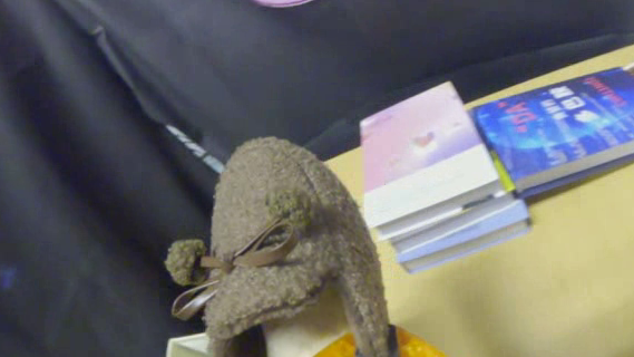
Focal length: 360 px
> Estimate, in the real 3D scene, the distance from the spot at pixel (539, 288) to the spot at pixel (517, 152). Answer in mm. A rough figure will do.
About 185 mm.
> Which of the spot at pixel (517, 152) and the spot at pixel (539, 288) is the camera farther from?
The spot at pixel (517, 152).
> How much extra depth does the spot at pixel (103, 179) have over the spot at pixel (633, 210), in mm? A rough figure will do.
About 384 mm.
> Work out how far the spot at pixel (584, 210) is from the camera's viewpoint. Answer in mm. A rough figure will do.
About 346 mm.
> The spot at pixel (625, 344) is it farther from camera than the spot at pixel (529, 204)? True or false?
False.
